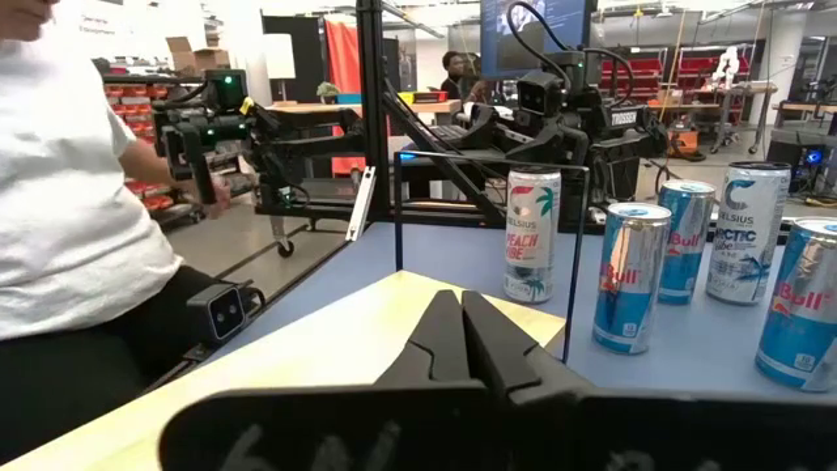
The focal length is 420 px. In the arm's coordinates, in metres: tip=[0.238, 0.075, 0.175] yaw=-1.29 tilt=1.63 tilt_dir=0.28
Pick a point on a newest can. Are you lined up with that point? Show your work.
Newest can: pixel (798, 346)
Where the gripper would land, going straight down: below the image
Gap right in the image: about 0.290 m
Gap up in the image: about 0.202 m
Image right, in the arm's axes = (cos(yaw), sin(yaw)) = (cos(-1.29), sin(-1.29)) = (0.277, -0.961)
Image up, in the arm's axes = (-sin(yaw), cos(yaw)) = (0.961, 0.277)
Move = gap right * image right + gap up * image up = 0.290 * (0.277, -0.961) + 0.202 * (0.961, 0.277) = (0.274, -0.223) m
Goal = tip + move = (0.238, 0.075) + (0.274, -0.223) = (0.512, -0.148) m
Distance to move = sqrt(0.274^2 + (-0.223)^2) = 0.353 m
Lined up (within 0.02 m)? 0.353 >= 0.02, so no
